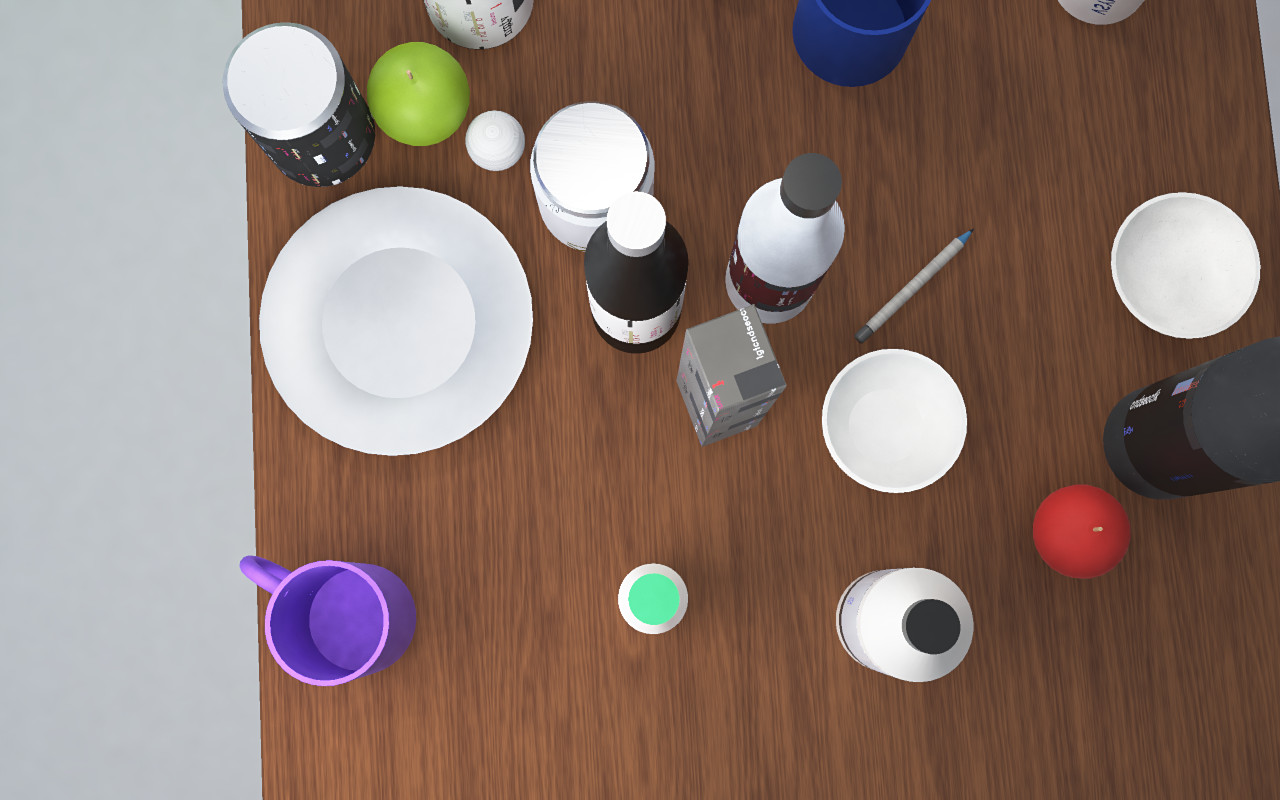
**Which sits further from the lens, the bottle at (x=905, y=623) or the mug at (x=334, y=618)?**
mug

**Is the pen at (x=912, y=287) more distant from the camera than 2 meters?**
no

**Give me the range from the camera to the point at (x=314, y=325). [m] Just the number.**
0.935

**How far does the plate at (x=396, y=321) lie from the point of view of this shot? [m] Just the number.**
0.937

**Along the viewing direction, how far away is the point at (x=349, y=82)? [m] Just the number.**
0.869

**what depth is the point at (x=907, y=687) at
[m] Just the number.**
0.910

